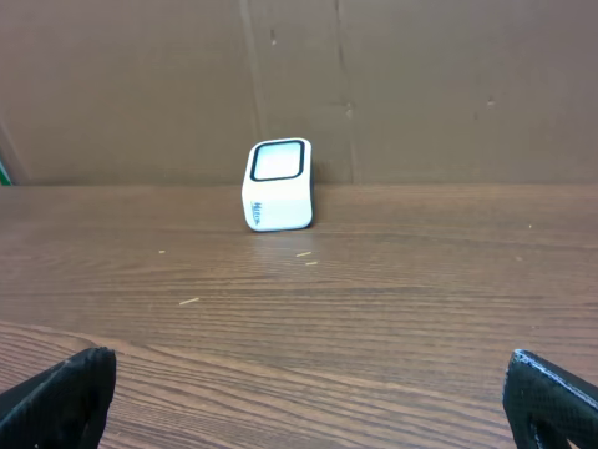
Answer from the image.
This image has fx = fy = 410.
From the camera's viewpoint, the farther of the point at (329,381) and the point at (508,270) is the point at (508,270).
The picture puts the point at (513,328) at a depth of 32.9 cm.
In this image, the depth of the point at (503,96) is roughly 52.1 cm.
In this image, the depth of the point at (484,377) is roughly 29.1 cm.
In this image, the depth of the point at (285,381) is roughly 31.6 cm.
The point at (76,221) and the point at (329,381) are 55.2 cm apart.
The point at (76,221) lies at roughly 67.7 cm from the camera.
The direct distance between the point at (513,328) and the point at (285,381) works out to 19.1 cm.
